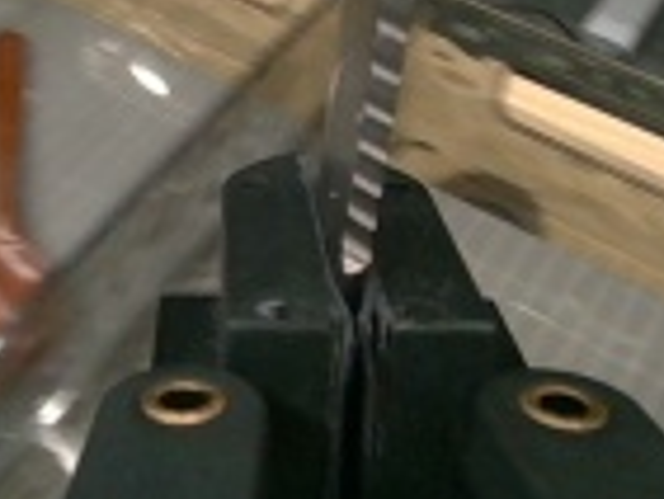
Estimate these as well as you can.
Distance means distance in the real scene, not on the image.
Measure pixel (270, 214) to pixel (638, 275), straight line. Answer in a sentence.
The Euclidean distance from pixel (270, 214) to pixel (638, 275) measures 31.6 centimeters.

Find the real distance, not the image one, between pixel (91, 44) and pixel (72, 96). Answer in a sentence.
From pixel (91, 44) to pixel (72, 96) it is 3.3 centimeters.

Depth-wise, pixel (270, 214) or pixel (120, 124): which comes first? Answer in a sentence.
Of pixel (270, 214) and pixel (120, 124), nearest the camera position is pixel (270, 214).

